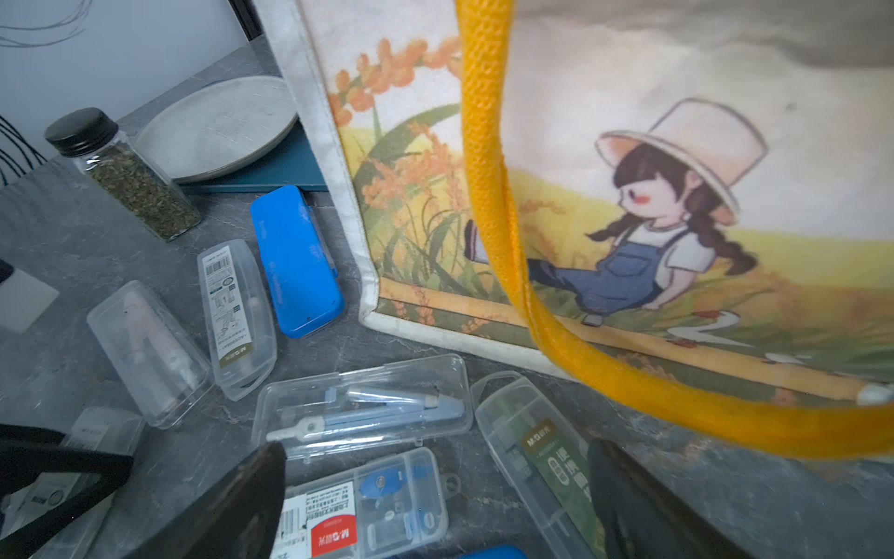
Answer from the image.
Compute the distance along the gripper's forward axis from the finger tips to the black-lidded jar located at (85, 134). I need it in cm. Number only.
19.6
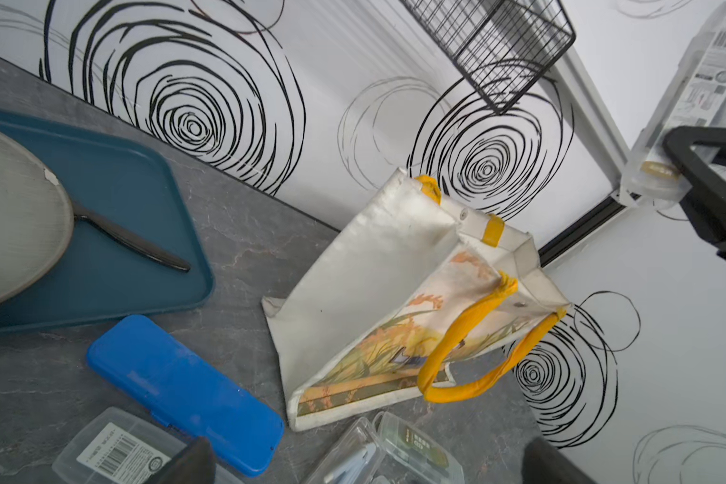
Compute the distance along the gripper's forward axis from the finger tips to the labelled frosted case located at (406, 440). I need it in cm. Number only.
18.4
